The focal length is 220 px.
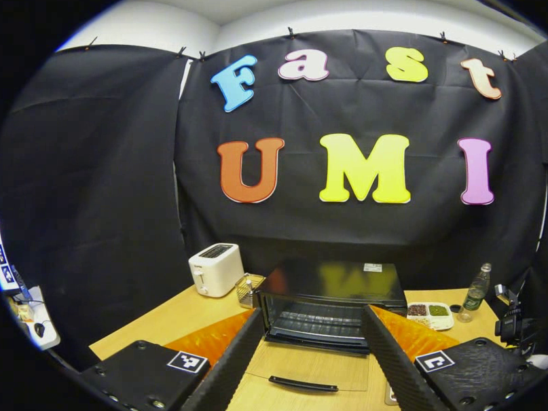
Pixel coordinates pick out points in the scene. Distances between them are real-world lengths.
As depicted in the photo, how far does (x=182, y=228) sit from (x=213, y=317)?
57.0cm

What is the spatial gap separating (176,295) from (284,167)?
0.666 metres

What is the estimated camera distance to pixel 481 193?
19.74 inches

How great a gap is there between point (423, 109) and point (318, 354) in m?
0.961

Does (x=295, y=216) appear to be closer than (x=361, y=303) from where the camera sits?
No

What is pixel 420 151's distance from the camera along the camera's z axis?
24.41 inches

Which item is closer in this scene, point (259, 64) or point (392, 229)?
point (392, 229)

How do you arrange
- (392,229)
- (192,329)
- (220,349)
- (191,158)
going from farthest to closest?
(191,158)
(392,229)
(192,329)
(220,349)

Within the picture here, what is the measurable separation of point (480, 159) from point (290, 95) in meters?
0.780

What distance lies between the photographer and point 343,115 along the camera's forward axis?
0.709 metres

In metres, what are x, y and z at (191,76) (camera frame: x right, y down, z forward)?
(-0.484, -0.783, 0.913)

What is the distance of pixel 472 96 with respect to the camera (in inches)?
18.10

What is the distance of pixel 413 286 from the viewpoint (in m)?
0.633

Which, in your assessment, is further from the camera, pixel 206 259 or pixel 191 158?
pixel 191 158

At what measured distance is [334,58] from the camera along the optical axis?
68.5 centimetres

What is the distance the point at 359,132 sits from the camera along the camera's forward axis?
0.696 m

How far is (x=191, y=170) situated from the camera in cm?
94.8

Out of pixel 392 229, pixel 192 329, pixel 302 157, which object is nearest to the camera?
pixel 192 329

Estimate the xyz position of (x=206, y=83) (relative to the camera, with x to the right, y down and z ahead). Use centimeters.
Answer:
(-38.0, -70.1, 90.6)

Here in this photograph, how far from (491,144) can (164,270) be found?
1.506 metres

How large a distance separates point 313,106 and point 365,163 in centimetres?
31.8

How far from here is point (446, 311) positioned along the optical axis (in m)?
0.394

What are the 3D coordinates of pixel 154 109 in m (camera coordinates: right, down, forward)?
(-0.580, -0.505, 0.803)
